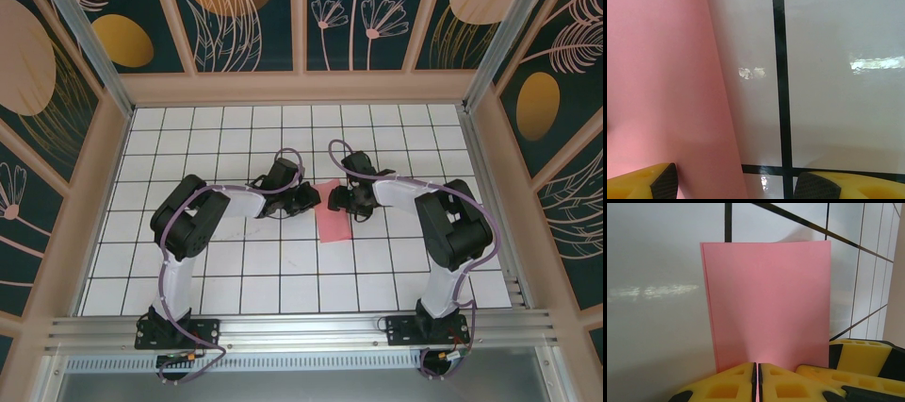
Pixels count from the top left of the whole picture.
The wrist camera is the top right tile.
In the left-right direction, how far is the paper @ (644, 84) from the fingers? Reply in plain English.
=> About 3.9 cm left, I think.
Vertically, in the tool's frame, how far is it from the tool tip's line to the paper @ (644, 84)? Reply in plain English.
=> About 3.6 cm up.
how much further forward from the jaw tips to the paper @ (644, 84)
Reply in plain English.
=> About 1.1 cm, forward only.
